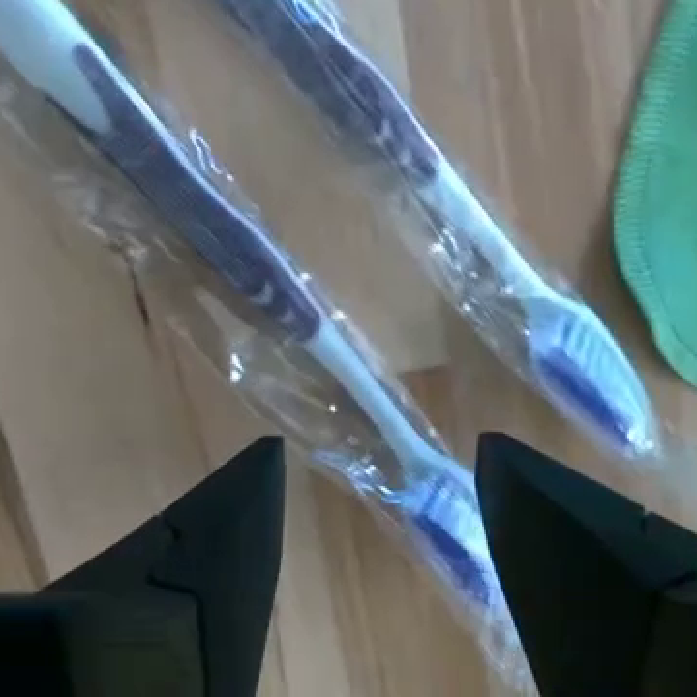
* **move to the wrapper near (140,181) in tool frame (meters):** left by 0.04, up by 0.05 and forward by 0.01
* **the purple-and-white toothbrush near (575,359) side-to-side offset relative to the gripper (meters):** right by 0.03
* **TCP advance needed to reach the purple-and-white toothbrush near (575,359) (meters):** 0.01
